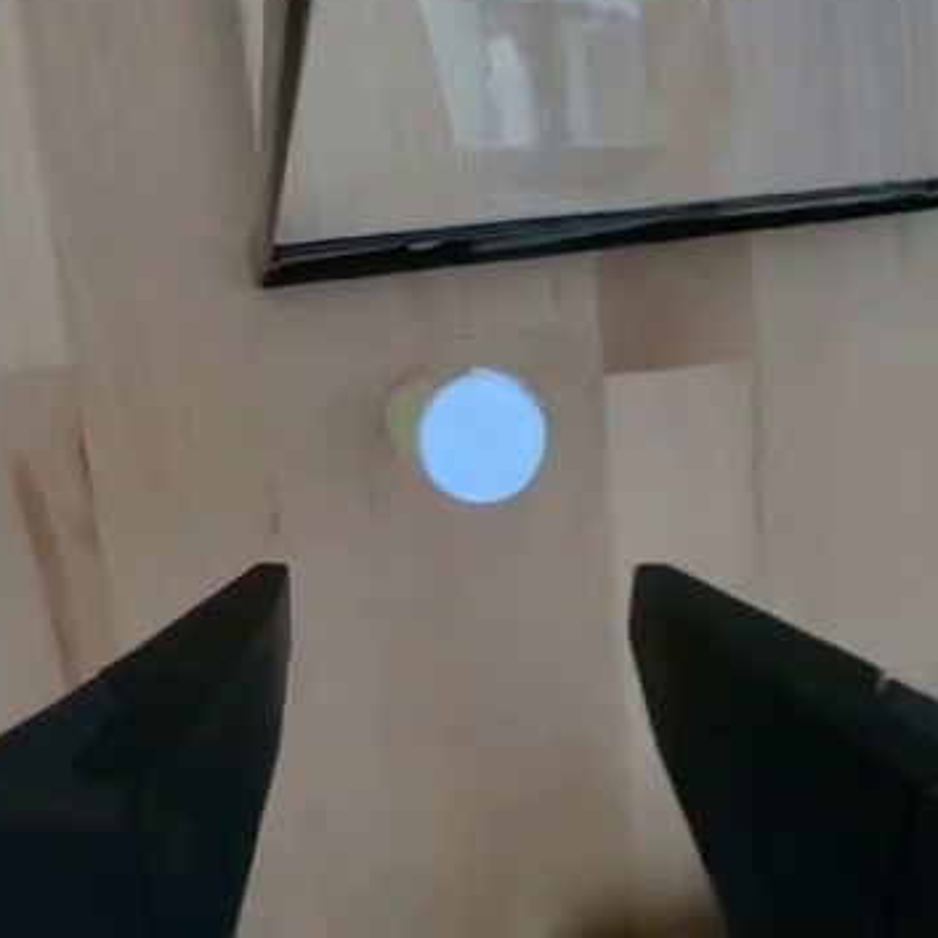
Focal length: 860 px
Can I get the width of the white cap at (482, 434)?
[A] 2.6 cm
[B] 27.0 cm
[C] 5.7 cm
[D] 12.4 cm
[A]

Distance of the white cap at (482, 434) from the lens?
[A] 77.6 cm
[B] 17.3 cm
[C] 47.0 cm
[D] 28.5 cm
[B]

